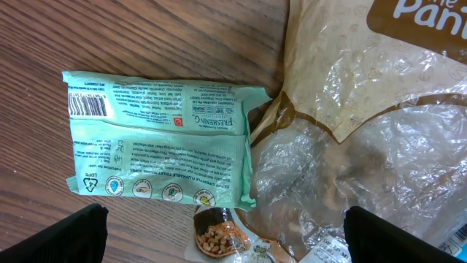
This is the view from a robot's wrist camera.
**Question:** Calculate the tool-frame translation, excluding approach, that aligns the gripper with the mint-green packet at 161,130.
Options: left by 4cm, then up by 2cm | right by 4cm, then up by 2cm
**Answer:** left by 4cm, then up by 2cm

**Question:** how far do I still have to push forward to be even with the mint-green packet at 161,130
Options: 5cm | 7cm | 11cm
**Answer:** 5cm

